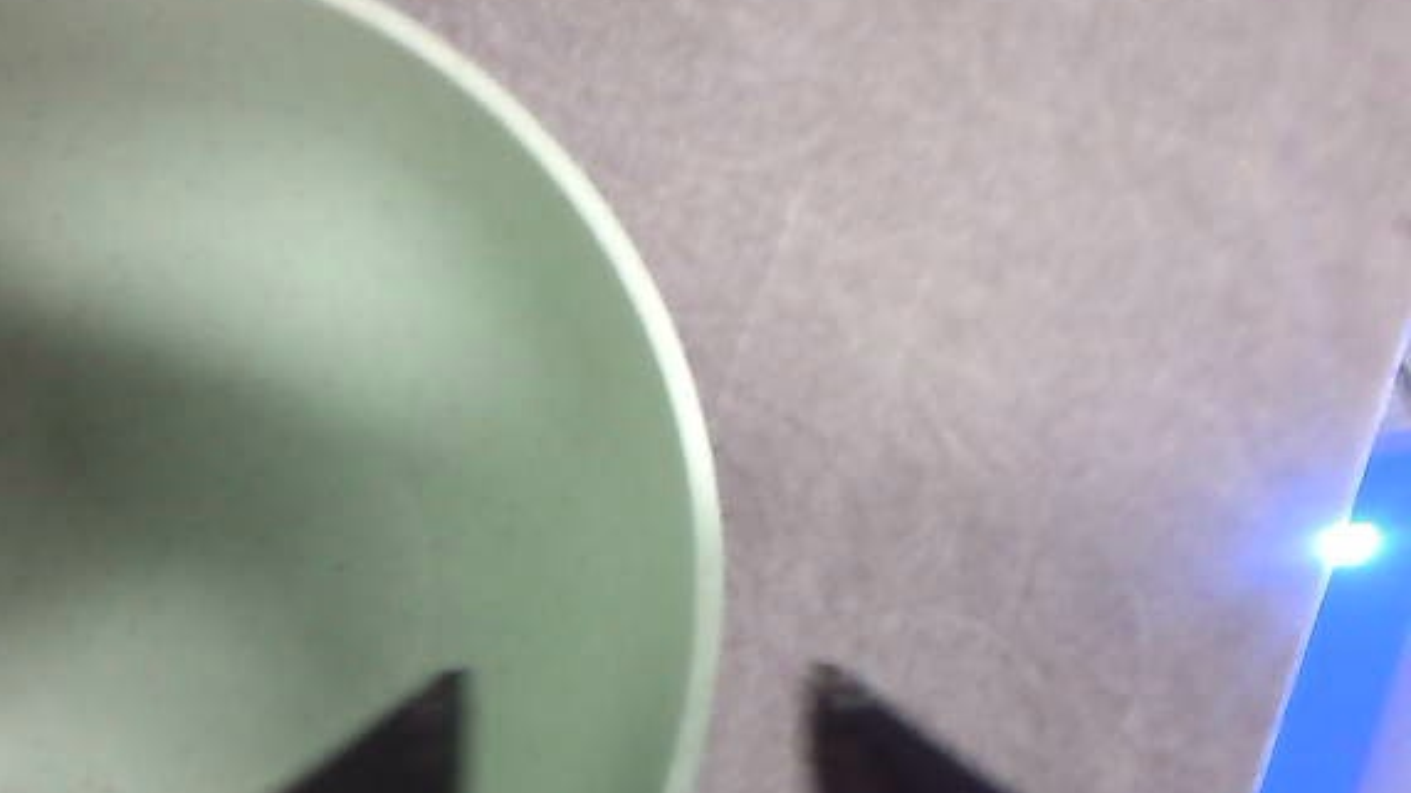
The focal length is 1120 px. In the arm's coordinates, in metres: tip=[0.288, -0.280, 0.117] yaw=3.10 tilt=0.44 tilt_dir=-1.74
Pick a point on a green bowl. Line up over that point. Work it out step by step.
Green bowl: pixel (265, 401)
Going straight down, the gripper lands at: (626, 677)
Offset right in the picture ≈ -0.066 m
Offset up in the picture ≈ 0.049 m
Picture right, in the arm's axes = (cos(yaw), sin(yaw)) = (cos(3.10), sin(3.10)) = (-0.999, 0.042)
Picture up, in the arm's axes = (-sin(yaw), cos(yaw)) = (-0.042, -0.999)
Move = offset right * picture right + offset up * picture up = -0.066 * (-0.999, 0.042) + 0.049 * (-0.042, -0.999) = (0.064, -0.052) m
Goal = tip + move = (0.288, -0.280) + (0.064, -0.052) = (0.352, -0.332) m
Distance to move = sqrt(0.064^2 + (-0.052)^2) = 0.082 m
Lined up to begin with (within 0.02 m)? 0.082 >= 0.02, so no
